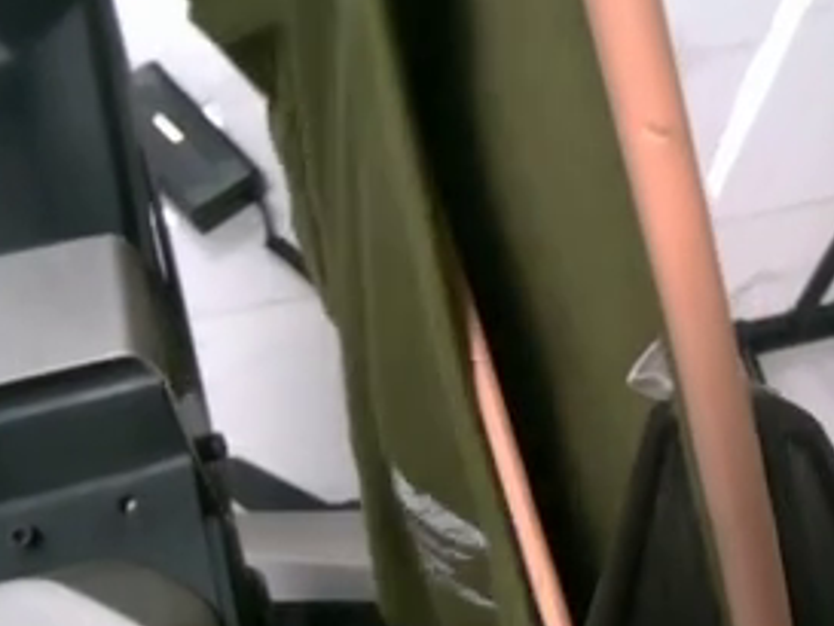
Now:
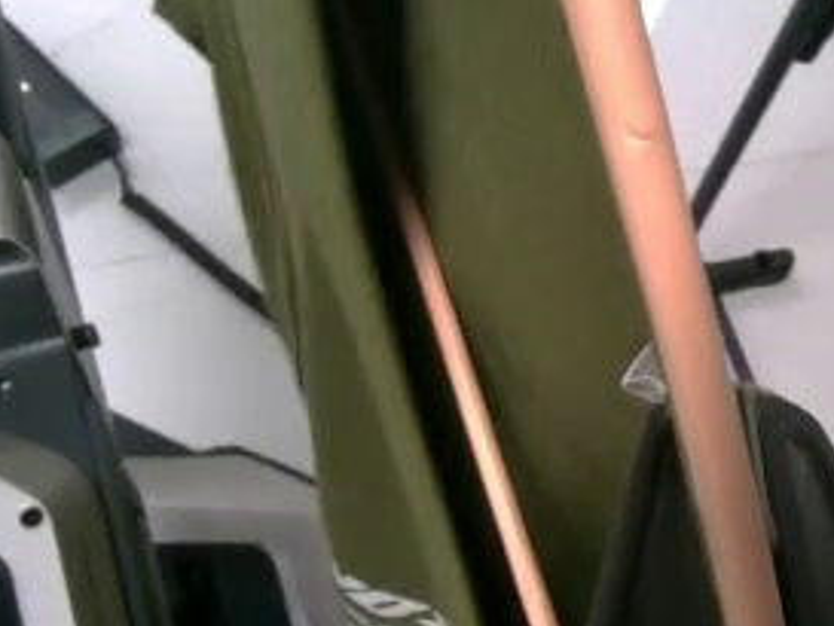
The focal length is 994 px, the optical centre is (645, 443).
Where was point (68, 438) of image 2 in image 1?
[190, 567]
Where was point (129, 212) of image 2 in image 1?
[273, 255]
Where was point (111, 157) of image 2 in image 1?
[256, 201]
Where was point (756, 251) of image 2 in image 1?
out of view
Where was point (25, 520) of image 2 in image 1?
out of view
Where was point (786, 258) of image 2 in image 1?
out of view
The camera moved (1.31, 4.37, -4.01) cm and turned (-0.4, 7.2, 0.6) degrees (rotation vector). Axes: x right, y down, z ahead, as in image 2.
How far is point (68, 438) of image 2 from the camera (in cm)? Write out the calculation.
Match in image 1: (190, 567)
Lens distortion: small
Corrected for the turn = (190, 567) rotated by (0.4, -7.2, -0.6) degrees = (31, 574)
Disparity in y = 574 - 438 = 136 px
Pixels from centre = 574 - 443 = 131 px
Depth = (focal length * move down - pixels from centre * move ahead) / disparity = (994 * 4.37 - 131 * (-4.01)) / 136 = (4343.78 - (-525.31)) / 136 = 4869.09 / 136 = 35.8 cm
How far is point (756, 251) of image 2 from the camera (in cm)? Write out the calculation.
Match in image 1: out of view, so can't triangulate
Depth ~ 131.7 cm
